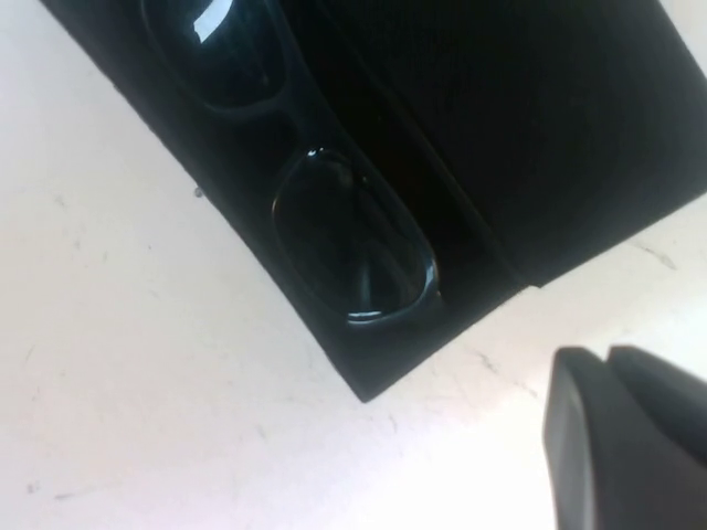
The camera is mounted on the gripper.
How far from the camera would you say pixel (56, 221) is?
22.7cm.
How far from the camera would you say pixel (298, 496) is?
25.0cm.
How far from the camera would you say pixel (336, 426) is?
24.7cm.
How far from the camera would you say pixel (84, 453) is?
24.1cm.
How far from the camera would you say pixel (64, 413) is?
23.9cm.
How far from the camera would you say pixel (573, 283) is?
24.4cm.
Please compute the straight-line distance between pixel (84, 453) and pixel (56, 221).
8.3cm.
Distance of pixel (637, 404) from the lens?
9.4cm.
